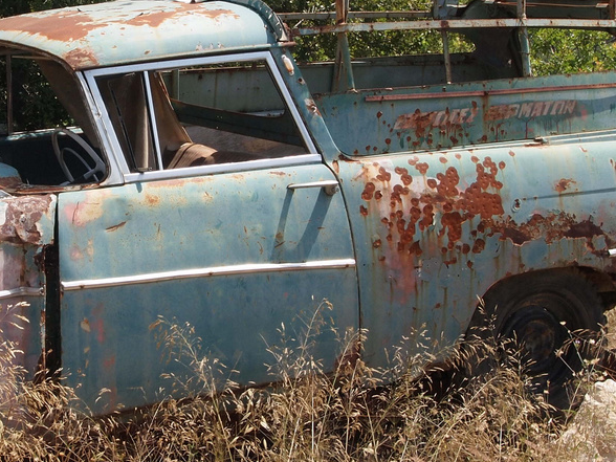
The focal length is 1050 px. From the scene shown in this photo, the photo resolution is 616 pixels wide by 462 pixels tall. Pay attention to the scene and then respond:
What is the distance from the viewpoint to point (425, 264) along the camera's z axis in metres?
4.29

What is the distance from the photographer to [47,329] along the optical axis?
11.9ft

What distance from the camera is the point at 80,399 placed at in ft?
12.0

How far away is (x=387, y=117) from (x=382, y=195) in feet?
1.67

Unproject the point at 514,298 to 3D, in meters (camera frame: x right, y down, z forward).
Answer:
(0.85, 0.28, 4.64)

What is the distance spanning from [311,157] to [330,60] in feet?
7.16

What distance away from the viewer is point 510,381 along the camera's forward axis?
4172 millimetres

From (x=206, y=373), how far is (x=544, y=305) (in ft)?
5.44

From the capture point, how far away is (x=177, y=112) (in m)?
4.73

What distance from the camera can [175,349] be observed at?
3808mm

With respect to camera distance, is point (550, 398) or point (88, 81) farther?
point (550, 398)

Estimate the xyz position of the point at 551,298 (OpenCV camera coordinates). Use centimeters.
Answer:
(102, 28, 478)

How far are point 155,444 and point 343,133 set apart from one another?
1.51 meters

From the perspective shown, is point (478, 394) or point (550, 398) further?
point (550, 398)

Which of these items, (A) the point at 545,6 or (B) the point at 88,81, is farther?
(A) the point at 545,6

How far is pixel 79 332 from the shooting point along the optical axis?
3623 mm

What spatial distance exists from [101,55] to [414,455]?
6.13 ft

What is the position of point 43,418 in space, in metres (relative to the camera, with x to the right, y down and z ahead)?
(-0.91, 0.65, 3.58)

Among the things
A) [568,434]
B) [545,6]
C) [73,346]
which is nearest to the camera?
[73,346]

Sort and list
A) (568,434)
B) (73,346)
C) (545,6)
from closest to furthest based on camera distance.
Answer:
1. (73,346)
2. (568,434)
3. (545,6)

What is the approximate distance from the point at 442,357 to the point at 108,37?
1850 millimetres

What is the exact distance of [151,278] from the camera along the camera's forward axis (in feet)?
12.2

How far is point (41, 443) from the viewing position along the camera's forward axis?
3.49 m
